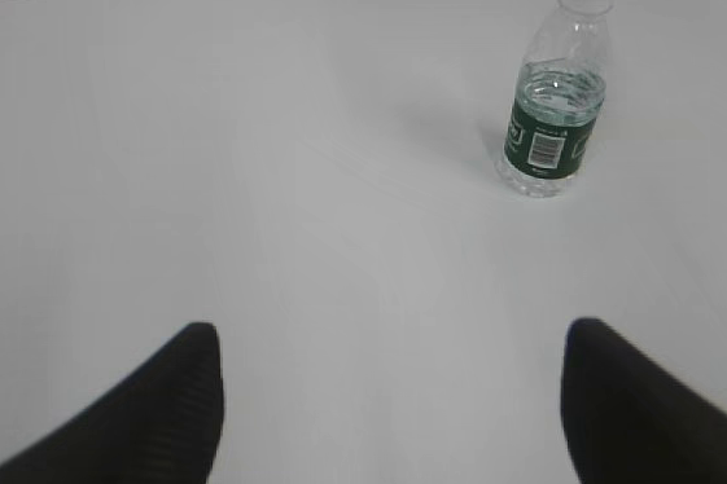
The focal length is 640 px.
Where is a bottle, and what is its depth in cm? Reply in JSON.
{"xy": [553, 105], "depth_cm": 41.9}
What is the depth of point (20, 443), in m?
0.344
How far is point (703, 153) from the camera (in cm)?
51.1
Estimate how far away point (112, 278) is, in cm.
41.7
